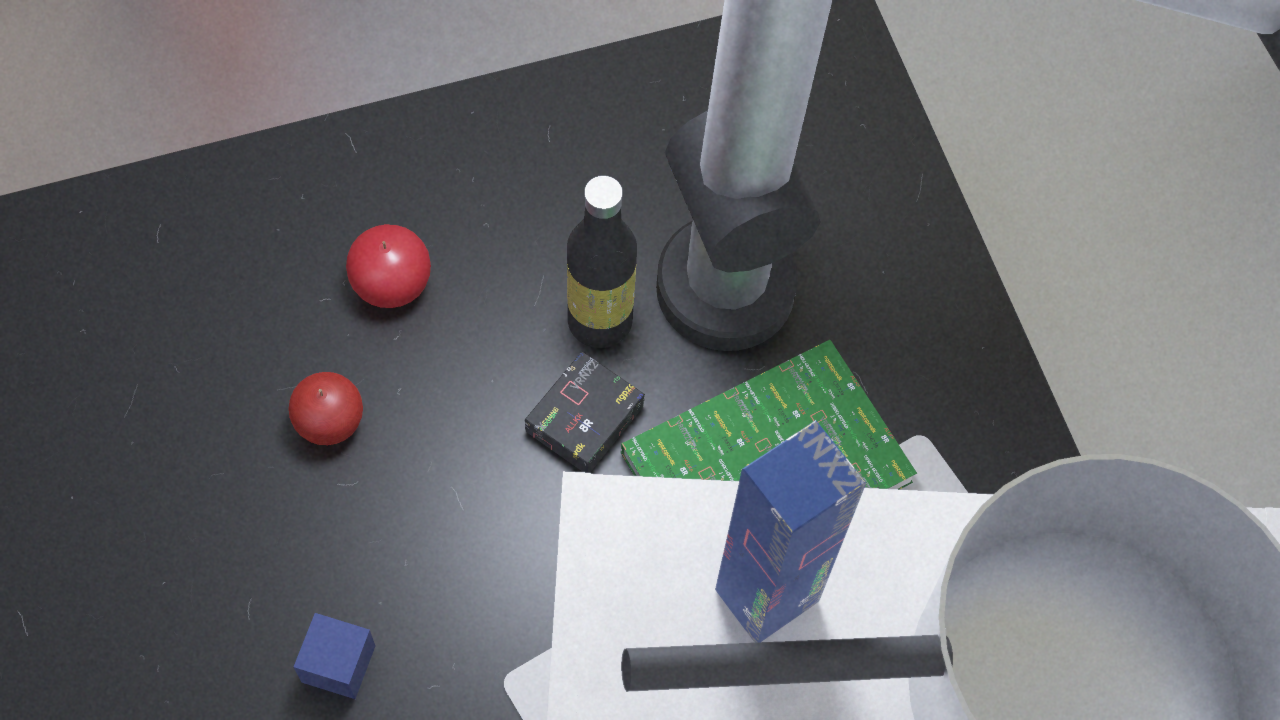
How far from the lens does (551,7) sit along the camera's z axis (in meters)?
2.743

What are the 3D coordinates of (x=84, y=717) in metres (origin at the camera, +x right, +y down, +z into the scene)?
(-0.459, 0.296, 1.515)

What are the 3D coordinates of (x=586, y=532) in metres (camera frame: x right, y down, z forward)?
(-0.032, 0.103, 1.092)

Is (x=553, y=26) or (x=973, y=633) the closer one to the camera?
(x=973, y=633)

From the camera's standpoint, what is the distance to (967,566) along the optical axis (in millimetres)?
1087

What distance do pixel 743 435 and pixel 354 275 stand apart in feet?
1.230

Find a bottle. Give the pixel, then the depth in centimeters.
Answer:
(601,269), 154.0 centimeters

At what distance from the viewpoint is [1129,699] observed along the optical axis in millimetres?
1056

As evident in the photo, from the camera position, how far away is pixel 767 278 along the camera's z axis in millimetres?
1643

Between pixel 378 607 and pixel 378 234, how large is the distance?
33.2 cm

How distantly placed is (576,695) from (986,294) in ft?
2.595

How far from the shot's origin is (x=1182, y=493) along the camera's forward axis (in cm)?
101.3

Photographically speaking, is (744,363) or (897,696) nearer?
(897,696)

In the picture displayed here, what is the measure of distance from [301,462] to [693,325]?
14.51 inches

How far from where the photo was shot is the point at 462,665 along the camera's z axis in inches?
60.77

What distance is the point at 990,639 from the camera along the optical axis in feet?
3.506

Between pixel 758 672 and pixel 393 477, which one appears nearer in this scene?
pixel 758 672

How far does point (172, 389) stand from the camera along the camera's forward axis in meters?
1.641
